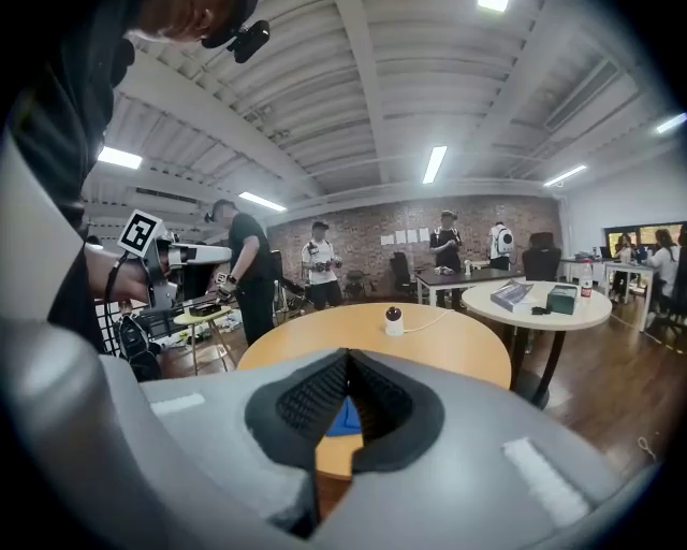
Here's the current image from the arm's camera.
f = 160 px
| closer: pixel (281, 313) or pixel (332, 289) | pixel (332, 289) |
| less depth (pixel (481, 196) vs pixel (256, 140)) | pixel (256, 140) |
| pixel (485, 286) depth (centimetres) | 104 |
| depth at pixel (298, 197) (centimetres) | 388 |
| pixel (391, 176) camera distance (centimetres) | 315 |
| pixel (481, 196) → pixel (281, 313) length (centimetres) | 527 |
